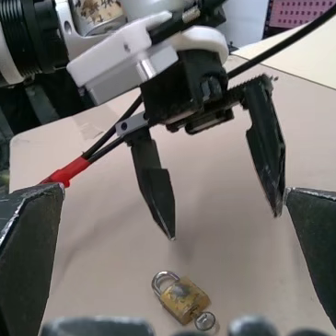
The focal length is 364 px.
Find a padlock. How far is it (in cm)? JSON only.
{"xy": [182, 297], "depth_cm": 21.6}
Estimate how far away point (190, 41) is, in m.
0.18
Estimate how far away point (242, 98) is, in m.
0.21
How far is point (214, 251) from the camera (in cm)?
24.9
